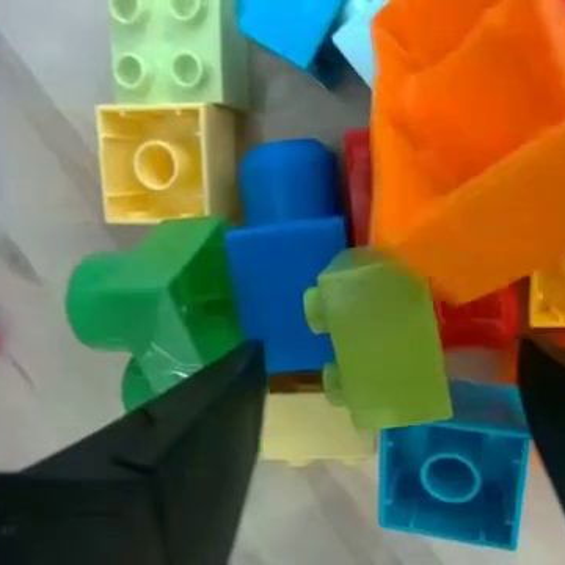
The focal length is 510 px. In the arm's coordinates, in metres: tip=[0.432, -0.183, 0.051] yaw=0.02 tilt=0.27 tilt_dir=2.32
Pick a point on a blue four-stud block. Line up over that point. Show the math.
Blue four-stud block: at (454, 462)
Going straight down, the gripper lands at: (404, 369)
Offset right in the picture ~ 0.011 m
Offset up in the picture ~ -0.024 m
Picture right, in the arm's axes = (cos(yaw), sin(yaw)) = (cos(0.02), sin(0.02)) = (1.000, 0.020)
Picture up, in the arm's axes = (-sin(yaw), cos(yaw)) = (-0.020, 1.000)
Move = offset right * picture right + offset up * picture up = 0.011 * (1.000, 0.020) + (-0.024) * (-0.020, 1.000) = (0.011, -0.024) m
New position = tip + move = (0.432, -0.183) + (0.011, -0.024) = (0.443, -0.207) m
Length of the move = sqrt(0.011**2 + (-0.024)**2) = 0.026 m
Lined up already (within 0.02 m)? 0.026 >= 0.02, so no
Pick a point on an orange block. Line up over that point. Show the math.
Orange block: at (517, 167)
Going straight down, the gripper lands at: (404, 369)
Offset right in the picture ~ 0.016 m
Offset up in the picture ~ 0.040 m
Picture right, in the arm's axes = (cos(yaw), sin(yaw)) = (cos(0.02), sin(0.02)) = (1.000, 0.020)
Picture up, in the arm's axes = (-sin(yaw), cos(yaw)) = (-0.020, 1.000)
Move = offset right * picture right + offset up * picture up = 0.016 * (1.000, 0.020) + 0.040 * (-0.020, 1.000) = (0.015, 0.040) m
New position = tip + move = (0.432, -0.183) + (0.015, 0.040) = (0.447, -0.143) m
Length of the move = sqrt(0.015**2 + 0.040**2) = 0.043 m
Lined up already (within 0.02 m)? 0.043 >= 0.02, so no
